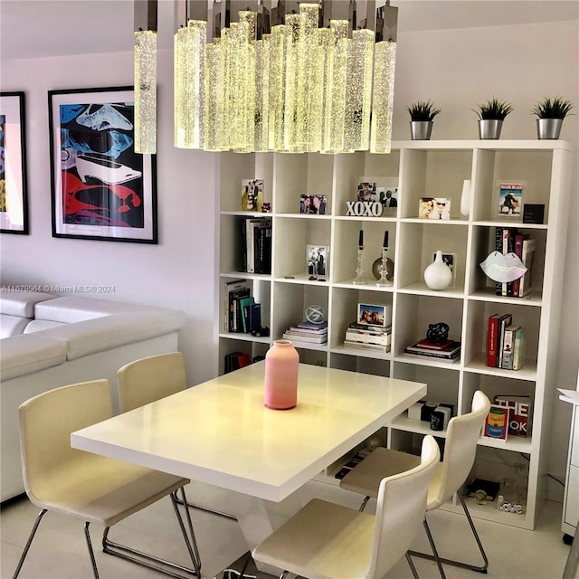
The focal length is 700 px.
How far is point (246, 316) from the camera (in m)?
3.96
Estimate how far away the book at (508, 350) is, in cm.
332.0
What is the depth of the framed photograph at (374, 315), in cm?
364.8
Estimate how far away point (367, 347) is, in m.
3.63
